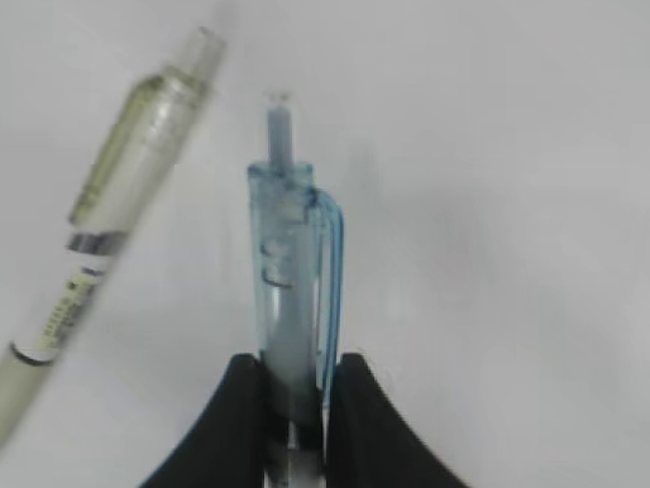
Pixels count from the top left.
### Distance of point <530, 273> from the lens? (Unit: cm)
17.2 centimetres.

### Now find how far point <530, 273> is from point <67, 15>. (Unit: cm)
13.7 centimetres.

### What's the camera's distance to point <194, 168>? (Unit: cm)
16.1 centimetres.

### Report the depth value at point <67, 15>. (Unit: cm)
15.1 centimetres.

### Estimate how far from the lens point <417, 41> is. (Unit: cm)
15.6 centimetres.

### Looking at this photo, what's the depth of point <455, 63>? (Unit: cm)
15.7 centimetres.

